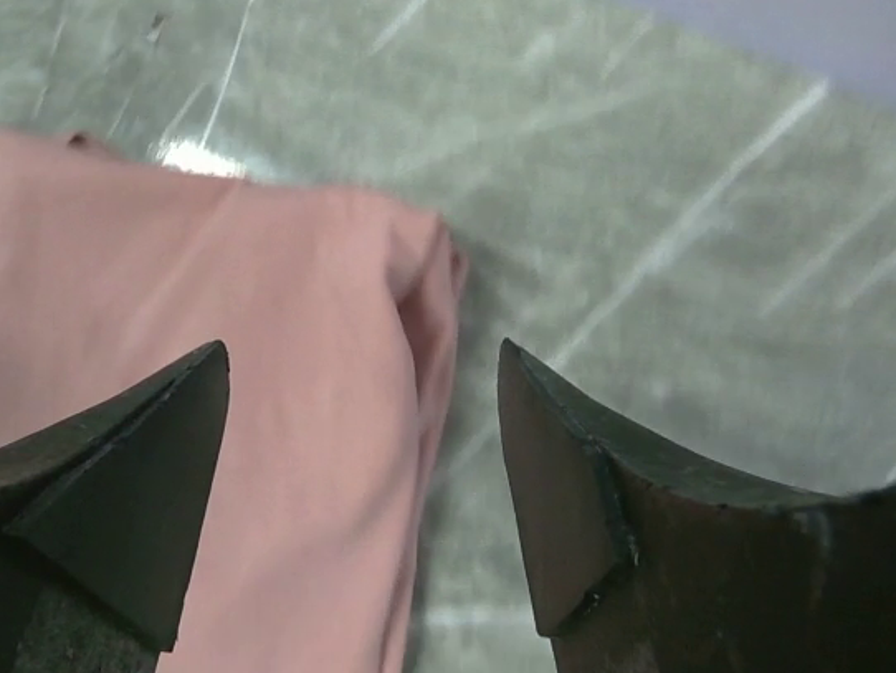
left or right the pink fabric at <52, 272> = left
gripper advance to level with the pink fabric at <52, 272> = 12.2 cm
